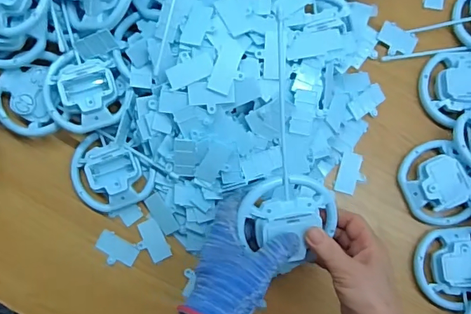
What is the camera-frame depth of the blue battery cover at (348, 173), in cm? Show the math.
Edges: (356, 152), (344, 194)
Real span across the view ~ 5.4 cm
Span in pixels = sqrt((356 - 344)**2 + (194 - 152)**2) = 44 px
Focal length ~ 440 px
Depth = focal length * real span / span in pixels = 440 * 5.4 / 44 = 54.0 cm
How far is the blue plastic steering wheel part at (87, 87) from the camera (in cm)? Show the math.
Edges: (43, 92), (131, 92)
Real span across the view ~ 10.3 cm
Span in pixels = 131 - 43 = 88 px
Depth = focal length * real span / span in pixels = 440 * 10.3 / 88 = 51.5 cm
